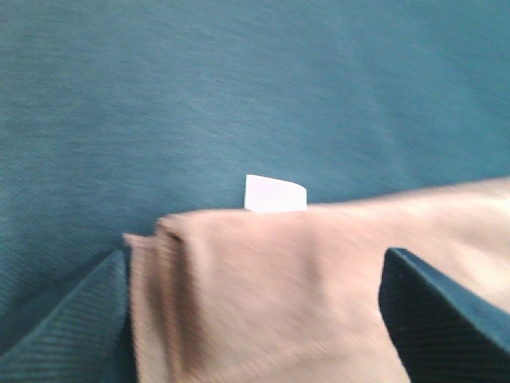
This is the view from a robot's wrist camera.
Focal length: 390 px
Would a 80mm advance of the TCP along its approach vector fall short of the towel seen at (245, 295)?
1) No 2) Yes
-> 1)
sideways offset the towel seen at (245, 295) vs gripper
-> Left: 3mm
